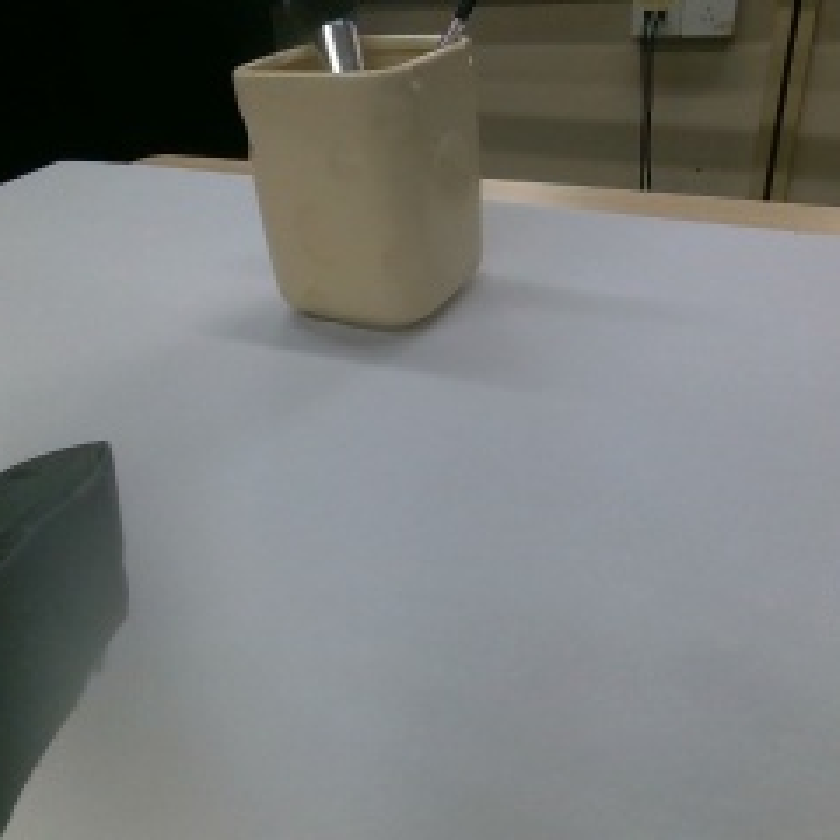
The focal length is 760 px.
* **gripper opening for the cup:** 10cm
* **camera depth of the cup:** 29cm
